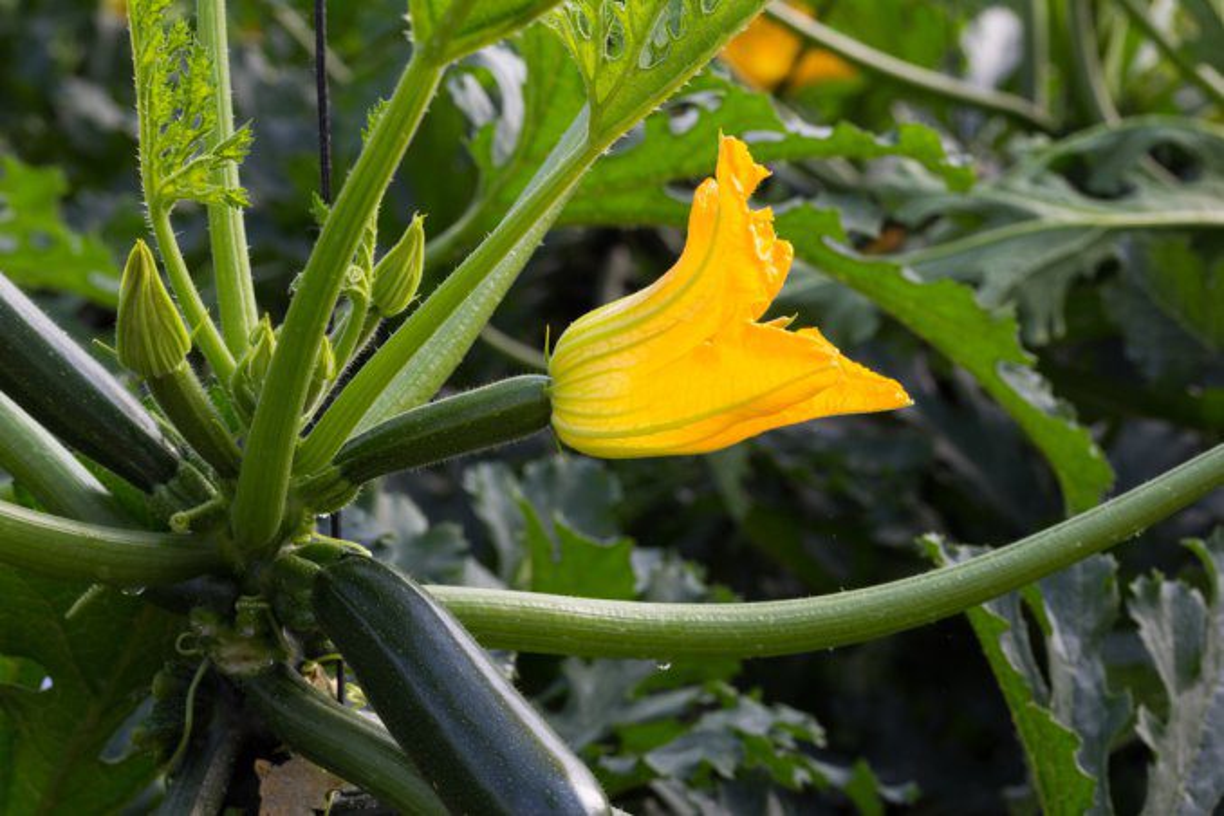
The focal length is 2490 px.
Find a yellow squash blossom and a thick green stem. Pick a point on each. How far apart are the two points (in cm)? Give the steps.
Yellow squash blossom: pixel (704, 343), depth ≈ 85.6 cm
Thick green stem: pixel (316, 311), depth ≈ 81.5 cm
Offset in the image plane ≈ 12.9 cm
Depth offset = 85.6 - 81.5 = 4.1 cm
Distance = √(offset in the image plane² + depth offset²) = √(12.9² + 4.1²) = 13.5 cm
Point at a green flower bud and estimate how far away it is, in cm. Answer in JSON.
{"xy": [148, 320], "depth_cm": 85.9}
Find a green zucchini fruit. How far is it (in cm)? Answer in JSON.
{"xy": [432, 437], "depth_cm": 89.2}
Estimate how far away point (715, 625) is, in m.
0.907
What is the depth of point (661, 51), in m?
0.848
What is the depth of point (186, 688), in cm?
93.3
